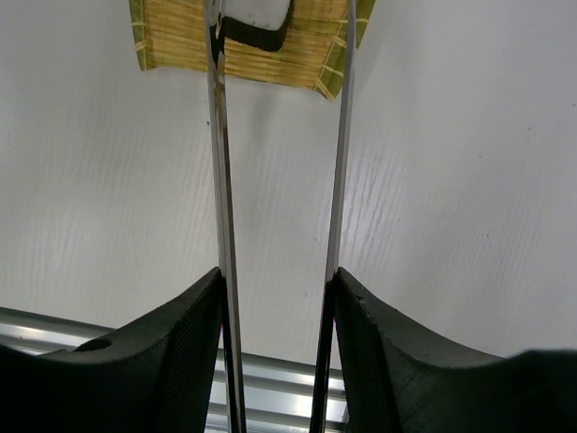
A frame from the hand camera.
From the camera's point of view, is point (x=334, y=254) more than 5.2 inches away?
yes
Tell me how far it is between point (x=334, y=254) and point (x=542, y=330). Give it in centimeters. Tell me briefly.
In the real scene, point (x=334, y=254) and point (x=542, y=330) are separated by 19.0 centimeters, point to point.
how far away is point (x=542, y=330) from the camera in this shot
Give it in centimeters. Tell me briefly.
Relative to the camera, point (x=542, y=330) sits at a depth of 30.3 centimeters.
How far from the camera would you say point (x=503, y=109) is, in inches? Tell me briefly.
From where the picture was taken, point (x=503, y=109) is about 10.7 inches away.
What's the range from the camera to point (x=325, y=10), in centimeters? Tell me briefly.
The estimated depth of point (x=325, y=10) from the camera is 23.3 centimeters.
